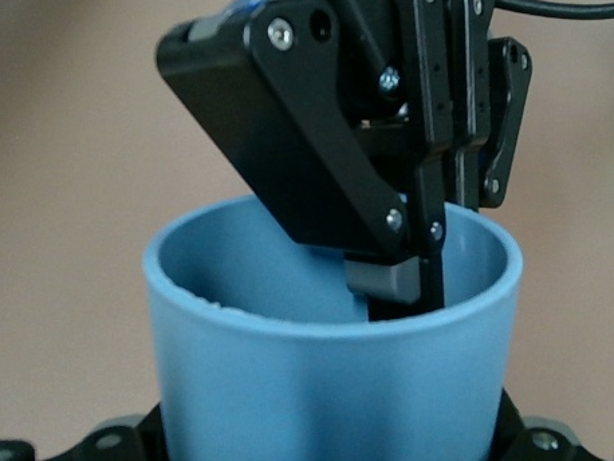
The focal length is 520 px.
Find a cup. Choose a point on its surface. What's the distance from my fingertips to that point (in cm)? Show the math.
Where the fingertips would meet: pixel (344, 376), depth ≈ 16.4 cm
Cup: pixel (294, 396), depth ≈ 8.7 cm
Ahead = object depth − fingertip depth = 8.7 − 16.4 = -7.7 cm
Right of the fingertips ≈ -0.3 cm
Down from the fingertips ≈ -2.6 cm
Straight-line distance = √(ahead² + right² + down²) = √((-7.7)² + (-0.3)² + (-2.6)²) = 8.1 cm
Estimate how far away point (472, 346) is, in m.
0.094
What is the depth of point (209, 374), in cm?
8.9
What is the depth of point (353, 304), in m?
0.142
